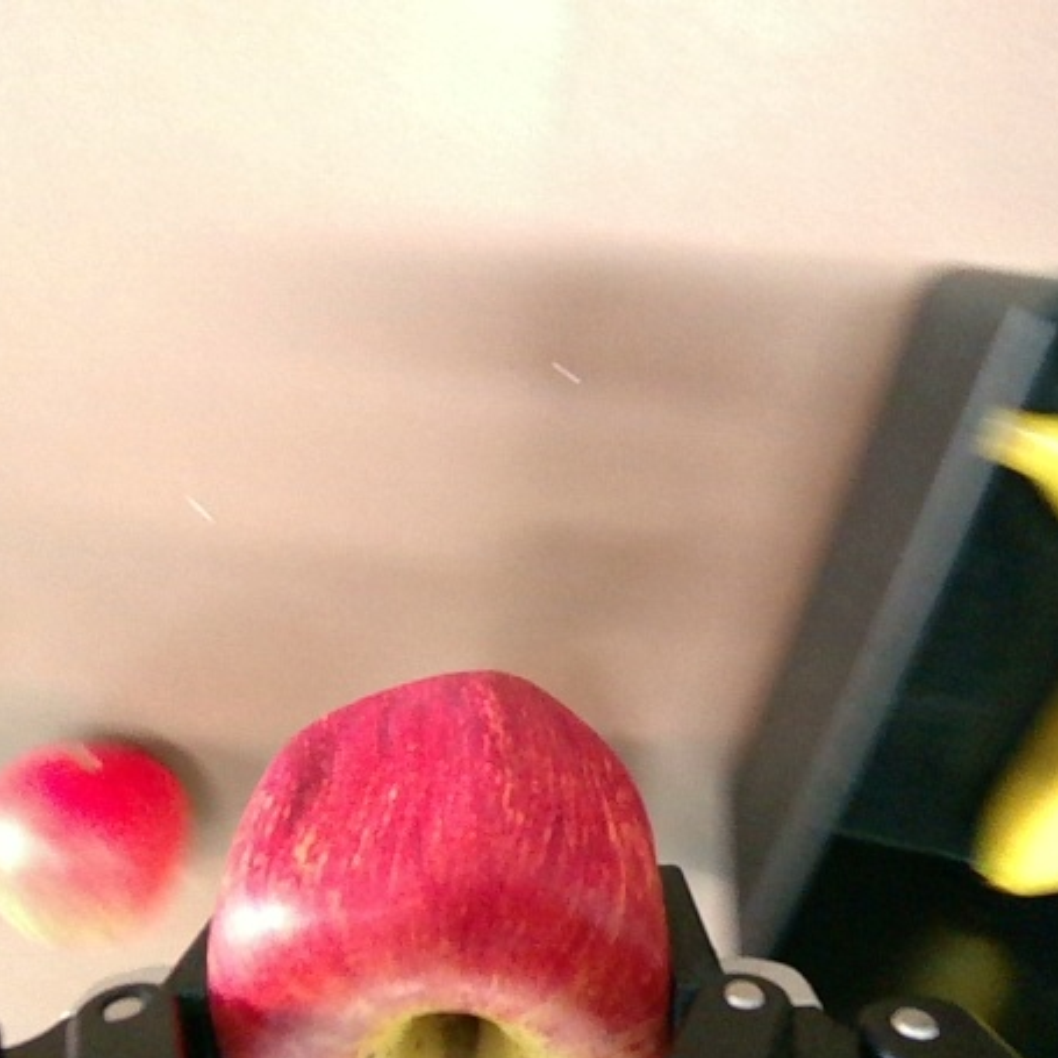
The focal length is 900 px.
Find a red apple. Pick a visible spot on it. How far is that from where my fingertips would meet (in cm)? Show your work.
Where the fingertips would meet: pixel (464, 908), depth: about 16.4 cm
Red apple: pixel (82, 819), depth: about 33.8 cm
Ahead = object depth - fingertip depth = 33.8 - 16.4 = 17.4 cm
Right of the fingertips: about -15.5 cm
Down from the fingertips: about 3.3 cm
Total distance = sqrt(ahead^2 + right^2 + down^2) = sqrt(17.4^2 + (-15.5)^2 + 3.3^2) = 23.5 cm
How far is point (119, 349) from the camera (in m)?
0.312
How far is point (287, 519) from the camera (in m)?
0.334
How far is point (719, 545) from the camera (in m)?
0.323
